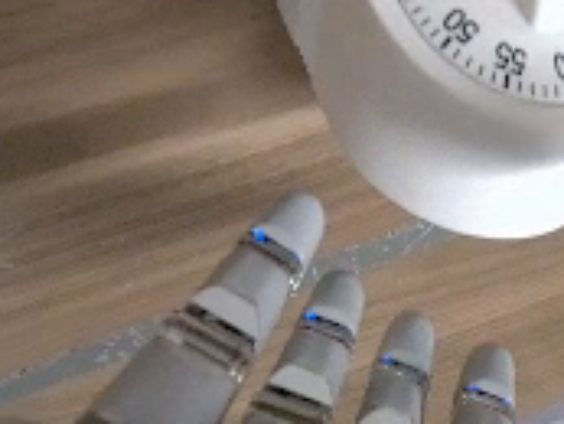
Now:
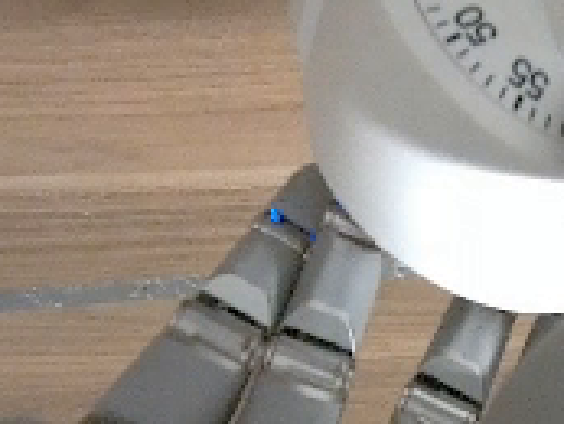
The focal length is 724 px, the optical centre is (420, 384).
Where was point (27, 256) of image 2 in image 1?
out of view
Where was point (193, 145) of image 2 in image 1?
[165, 89]
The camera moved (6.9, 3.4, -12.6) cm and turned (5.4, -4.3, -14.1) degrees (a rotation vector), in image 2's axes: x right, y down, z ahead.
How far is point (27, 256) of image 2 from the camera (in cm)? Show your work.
Same point in image 1: out of view, so can't triangulate
Estimated depth ≈ 37.8 cm
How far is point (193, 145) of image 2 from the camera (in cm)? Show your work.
Same point in image 1: (165, 89)
Lens distortion: small, but non-square pixels can throw off triangulation
Estimated depth ≈ 34.1 cm
